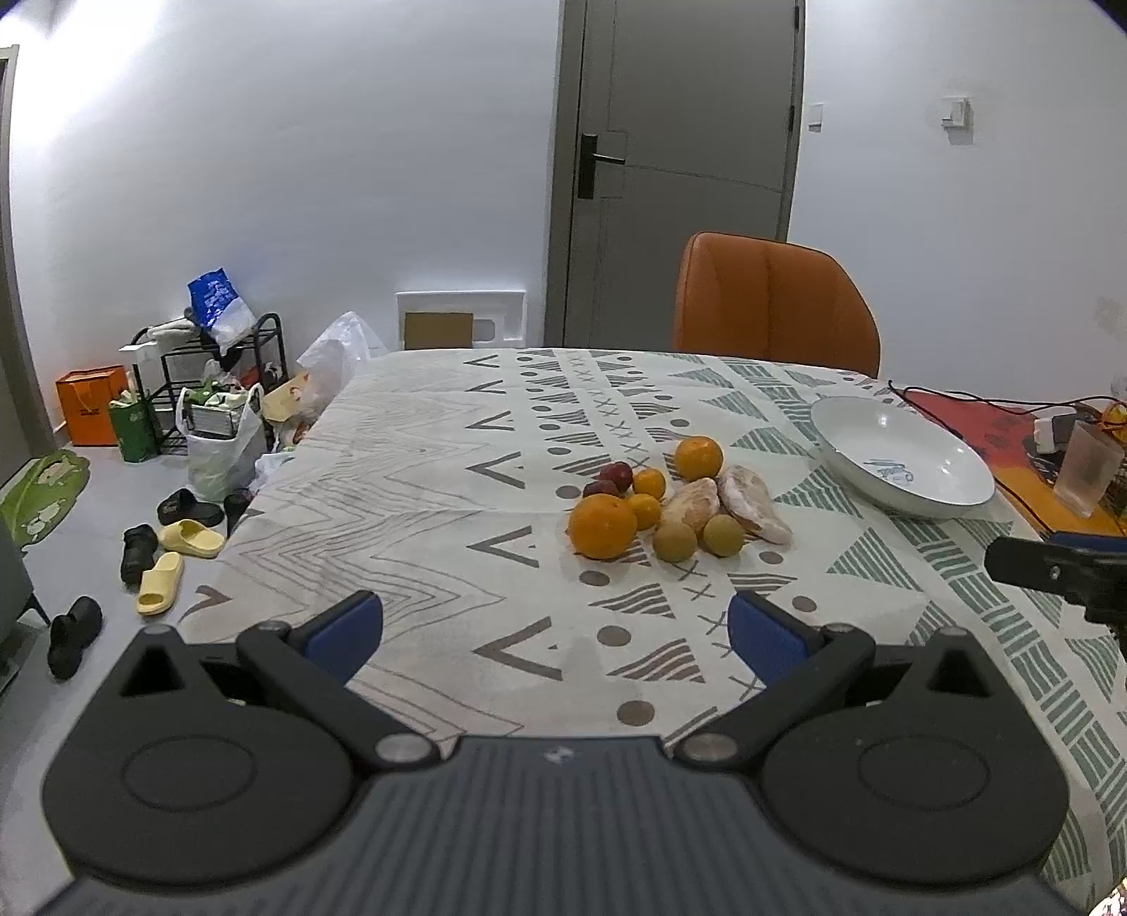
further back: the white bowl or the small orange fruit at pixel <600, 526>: The white bowl
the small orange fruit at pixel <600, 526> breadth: 4.1 centimeters
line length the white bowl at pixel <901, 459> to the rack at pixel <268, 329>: 193.4 centimeters
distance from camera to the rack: 166.6 centimeters
